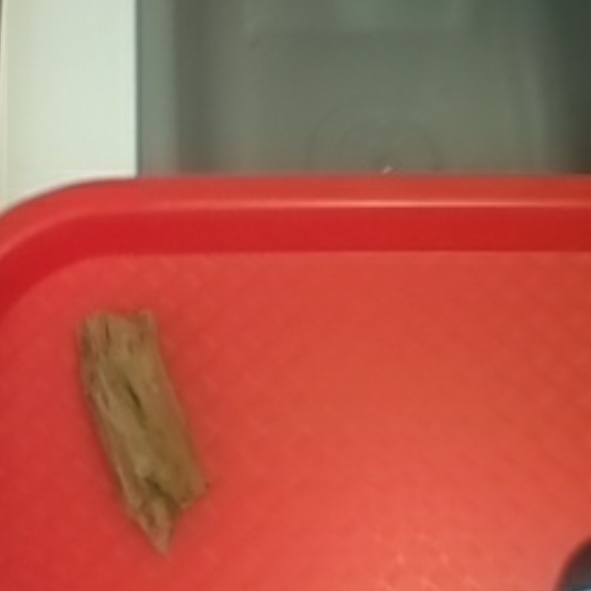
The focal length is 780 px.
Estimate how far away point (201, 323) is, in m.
0.217
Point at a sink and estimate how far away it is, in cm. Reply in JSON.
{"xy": [408, 24], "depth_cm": 27.5}
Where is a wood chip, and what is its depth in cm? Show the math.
Location: (142, 425)
Edge pixels: (104, 312), (175, 531)
Size in pixels = sqrt((175 - 104)**2 + (531 - 312)**2) = 230 px
Physical size ~ 6.1 cm
Distance from the camera = focal length * physical size / size in pixels = 780 * 6.1 / 230 = 20.7 cm
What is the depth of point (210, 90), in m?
0.255
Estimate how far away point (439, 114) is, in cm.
26.7
